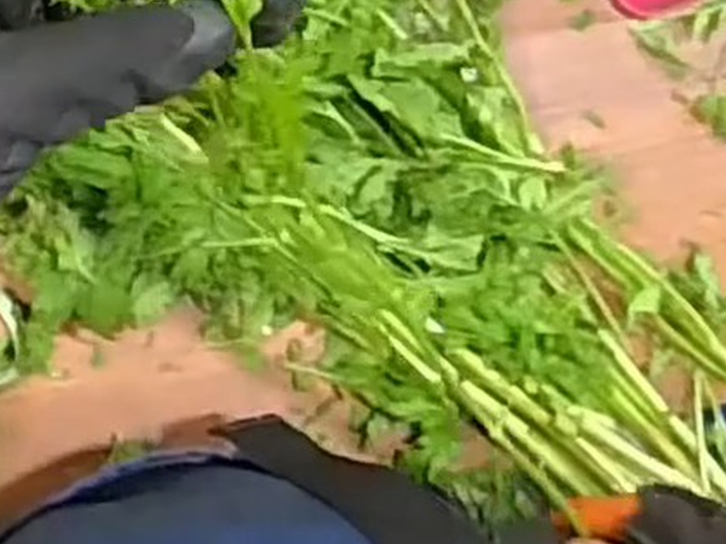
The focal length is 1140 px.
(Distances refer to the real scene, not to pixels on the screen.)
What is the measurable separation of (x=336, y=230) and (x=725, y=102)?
0.24m

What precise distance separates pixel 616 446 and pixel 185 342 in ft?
0.70

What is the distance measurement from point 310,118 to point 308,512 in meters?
0.20

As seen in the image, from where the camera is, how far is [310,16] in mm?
494

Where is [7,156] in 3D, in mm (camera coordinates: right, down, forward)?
(-84, -27, 260)

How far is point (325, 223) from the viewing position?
521 millimetres

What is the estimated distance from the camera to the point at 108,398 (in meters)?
0.55

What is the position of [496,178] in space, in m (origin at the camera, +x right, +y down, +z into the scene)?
(0.058, -0.044, 0.537)

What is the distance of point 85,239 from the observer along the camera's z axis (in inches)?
19.01

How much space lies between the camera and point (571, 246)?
583mm

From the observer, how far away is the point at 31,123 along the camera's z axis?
0.854ft

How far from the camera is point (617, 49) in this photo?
0.62 metres

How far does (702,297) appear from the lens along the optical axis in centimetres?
63.4

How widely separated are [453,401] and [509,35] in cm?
19.1

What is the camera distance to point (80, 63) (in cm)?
26.3

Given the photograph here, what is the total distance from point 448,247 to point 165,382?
15.3 cm

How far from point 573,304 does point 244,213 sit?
182 millimetres

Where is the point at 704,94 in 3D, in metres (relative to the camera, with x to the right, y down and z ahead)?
(0.175, -0.096, 0.633)
